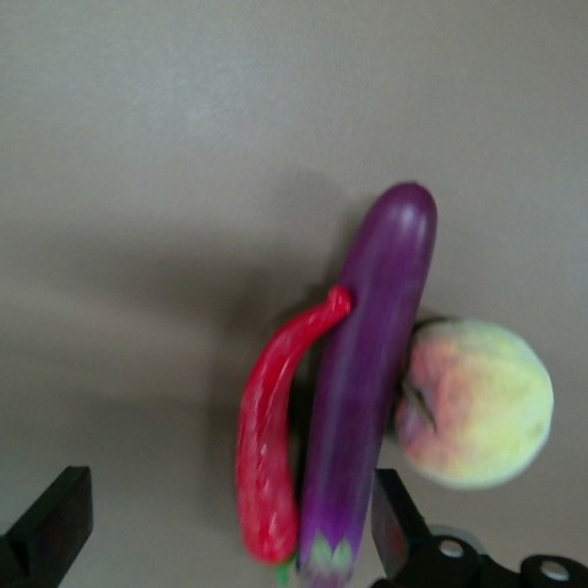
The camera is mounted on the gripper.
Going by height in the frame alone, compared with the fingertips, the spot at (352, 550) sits lower.
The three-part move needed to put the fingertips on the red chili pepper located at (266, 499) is 1.2 cm right, 5.0 cm down and 8.1 cm forward.
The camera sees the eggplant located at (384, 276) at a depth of 20.7 cm.
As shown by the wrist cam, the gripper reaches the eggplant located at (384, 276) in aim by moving up.
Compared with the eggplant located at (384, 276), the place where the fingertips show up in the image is lower.
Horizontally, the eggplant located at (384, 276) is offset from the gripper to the right.
